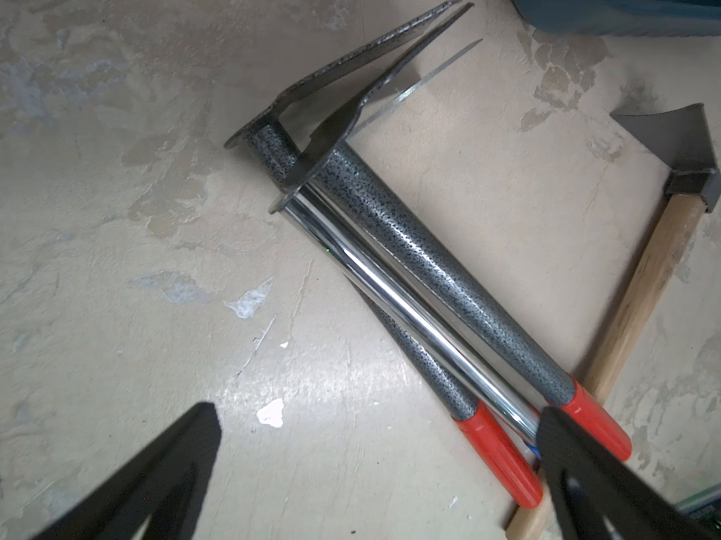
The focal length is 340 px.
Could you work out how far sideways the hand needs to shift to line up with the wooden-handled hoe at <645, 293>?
228mm to the right.
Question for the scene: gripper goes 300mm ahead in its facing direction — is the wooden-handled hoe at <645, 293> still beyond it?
Nope.
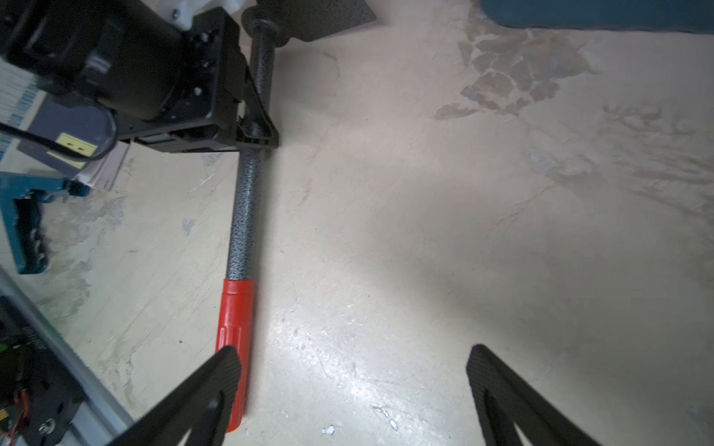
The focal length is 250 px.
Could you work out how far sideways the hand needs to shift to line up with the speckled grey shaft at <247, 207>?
96mm to the left.
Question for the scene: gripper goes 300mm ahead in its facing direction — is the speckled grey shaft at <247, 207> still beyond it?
Nope.
